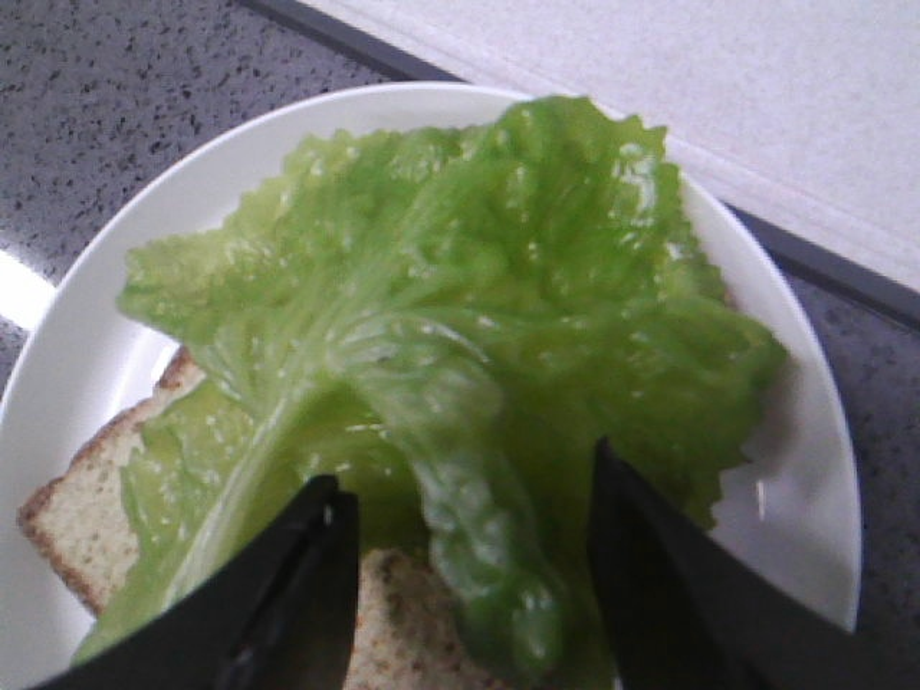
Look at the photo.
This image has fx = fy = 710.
Straight-line distance, gripper fingertips to the white plate @ (787, 513)? A rough figure will do. Answer: about 0.06 m
the bread @ (407, 643) relative to the jaws, all three axes please
A rough figure will do. Answer: 0.01 m to the left / 0.03 m down / 0.01 m forward
